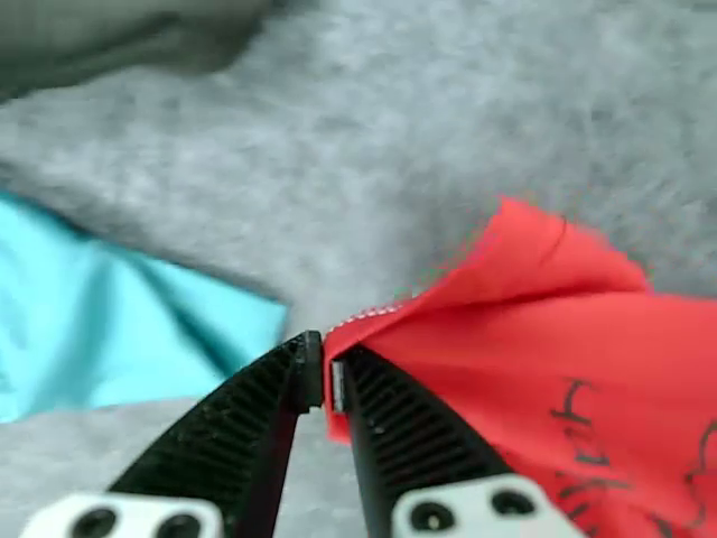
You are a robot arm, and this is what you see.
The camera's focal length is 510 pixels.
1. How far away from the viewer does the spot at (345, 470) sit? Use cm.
Close to 19.5 centimeters.
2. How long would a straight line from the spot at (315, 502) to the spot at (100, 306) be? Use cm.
Somewhere around 11.5 centimeters.
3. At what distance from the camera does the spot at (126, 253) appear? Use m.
0.147 meters.
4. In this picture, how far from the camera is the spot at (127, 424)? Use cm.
Estimated at 18.5 centimeters.
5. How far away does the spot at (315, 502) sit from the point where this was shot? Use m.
The camera is 0.202 meters from the spot at (315, 502).
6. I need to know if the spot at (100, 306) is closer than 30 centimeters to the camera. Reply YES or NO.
YES
